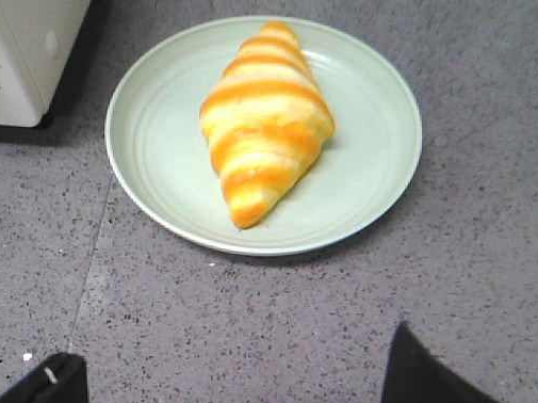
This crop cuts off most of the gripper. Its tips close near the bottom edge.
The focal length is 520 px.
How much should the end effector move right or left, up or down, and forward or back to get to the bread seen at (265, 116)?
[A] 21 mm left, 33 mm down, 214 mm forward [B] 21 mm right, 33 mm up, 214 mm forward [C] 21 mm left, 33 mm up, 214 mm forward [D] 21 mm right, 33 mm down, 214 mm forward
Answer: B
